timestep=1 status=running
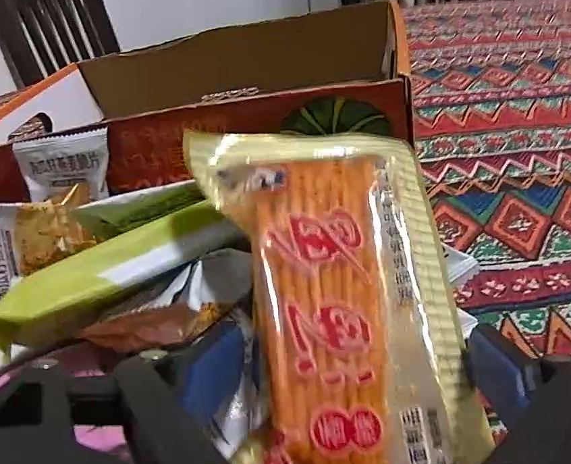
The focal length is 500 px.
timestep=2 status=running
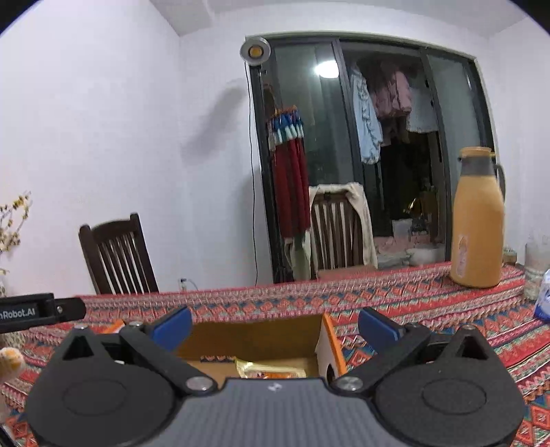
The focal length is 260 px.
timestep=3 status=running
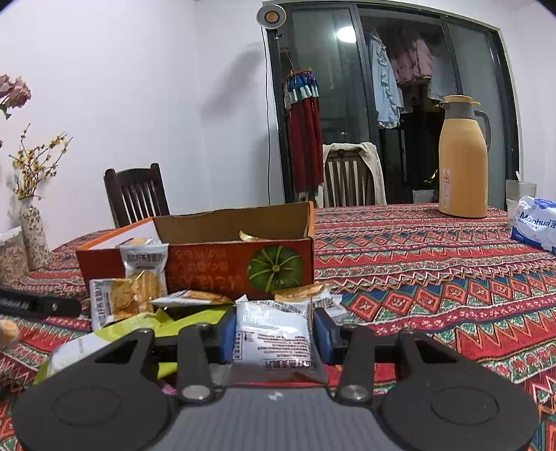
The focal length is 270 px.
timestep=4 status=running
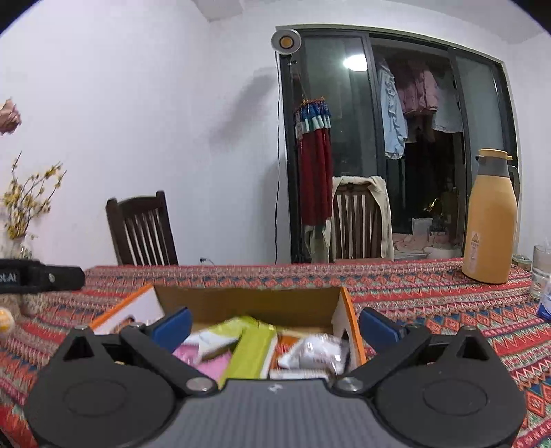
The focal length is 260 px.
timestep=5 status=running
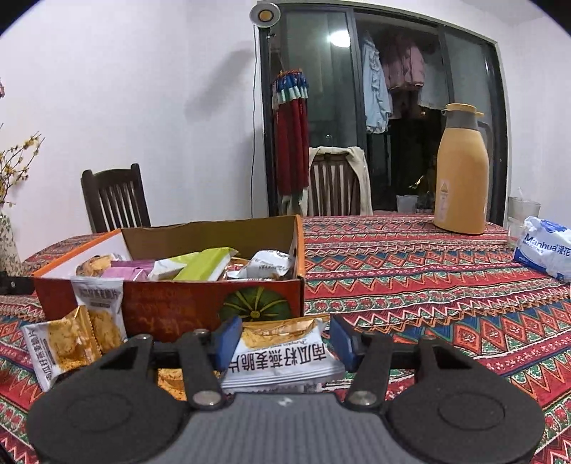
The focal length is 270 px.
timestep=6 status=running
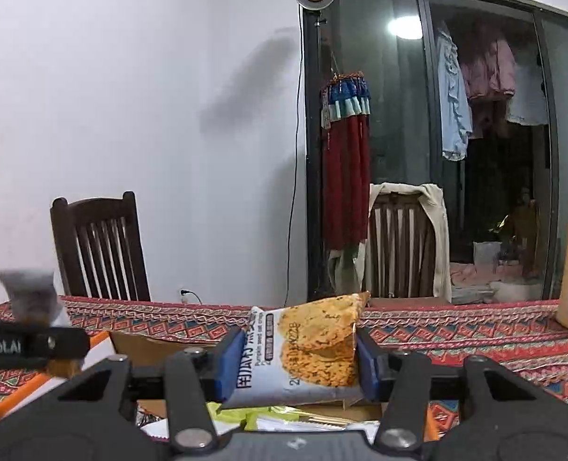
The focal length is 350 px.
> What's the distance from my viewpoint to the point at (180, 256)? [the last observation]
About 163.2 centimeters
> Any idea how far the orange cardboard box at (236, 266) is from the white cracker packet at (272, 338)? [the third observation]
About 16.7 centimeters
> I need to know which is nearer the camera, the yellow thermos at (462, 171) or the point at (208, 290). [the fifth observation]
The point at (208, 290)
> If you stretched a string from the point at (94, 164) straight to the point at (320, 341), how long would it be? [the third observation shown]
About 110.6 centimeters
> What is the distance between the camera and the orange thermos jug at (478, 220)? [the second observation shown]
About 41.5 centimeters
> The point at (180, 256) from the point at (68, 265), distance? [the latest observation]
About 80.9 centimeters
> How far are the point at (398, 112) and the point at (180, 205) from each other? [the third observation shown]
About 222.1 centimeters
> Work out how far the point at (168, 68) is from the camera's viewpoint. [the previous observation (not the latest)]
About 129.9 centimeters
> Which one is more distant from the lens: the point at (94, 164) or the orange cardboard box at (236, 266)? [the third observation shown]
The point at (94, 164)
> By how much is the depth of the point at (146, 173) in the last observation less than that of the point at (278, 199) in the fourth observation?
57.3 centimeters
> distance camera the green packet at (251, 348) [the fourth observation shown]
About 26.6 centimeters
